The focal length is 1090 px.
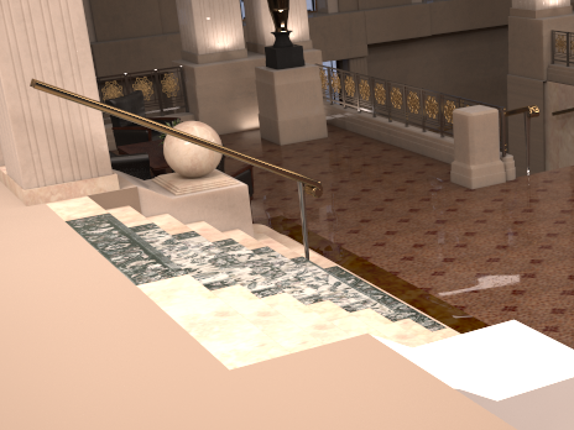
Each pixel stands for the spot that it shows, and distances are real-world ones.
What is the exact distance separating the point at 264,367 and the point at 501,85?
22.1 metres

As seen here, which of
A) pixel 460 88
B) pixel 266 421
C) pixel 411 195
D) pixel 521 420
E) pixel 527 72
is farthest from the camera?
pixel 460 88

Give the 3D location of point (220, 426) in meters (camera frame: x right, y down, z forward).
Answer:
(-0.29, 0.92, 4.73)

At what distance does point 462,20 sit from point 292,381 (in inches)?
823

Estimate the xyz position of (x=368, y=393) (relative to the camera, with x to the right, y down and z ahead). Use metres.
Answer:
(0.36, 0.81, 4.89)

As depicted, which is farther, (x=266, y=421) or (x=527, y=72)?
(x=527, y=72)

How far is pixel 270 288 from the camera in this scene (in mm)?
7245

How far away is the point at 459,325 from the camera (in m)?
8.14

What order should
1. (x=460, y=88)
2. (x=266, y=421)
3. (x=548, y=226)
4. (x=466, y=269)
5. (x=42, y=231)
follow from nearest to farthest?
(x=266, y=421) → (x=42, y=231) → (x=466, y=269) → (x=548, y=226) → (x=460, y=88)

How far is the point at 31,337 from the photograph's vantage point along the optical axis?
604 centimetres

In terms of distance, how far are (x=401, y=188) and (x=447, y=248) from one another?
2332mm

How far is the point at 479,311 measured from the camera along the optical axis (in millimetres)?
8367

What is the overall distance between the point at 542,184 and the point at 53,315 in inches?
271

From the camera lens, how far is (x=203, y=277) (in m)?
7.20

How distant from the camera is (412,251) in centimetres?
1000

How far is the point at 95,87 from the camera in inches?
352

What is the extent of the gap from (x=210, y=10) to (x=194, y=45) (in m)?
0.53

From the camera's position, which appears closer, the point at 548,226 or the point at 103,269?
the point at 103,269

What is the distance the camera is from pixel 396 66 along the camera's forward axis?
25205 millimetres

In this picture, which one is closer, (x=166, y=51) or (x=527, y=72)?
(x=527, y=72)

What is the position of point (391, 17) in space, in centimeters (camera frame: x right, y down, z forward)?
(229, -421, 2419)

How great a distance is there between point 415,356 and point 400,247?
4740 mm

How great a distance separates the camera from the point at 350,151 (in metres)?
14.3
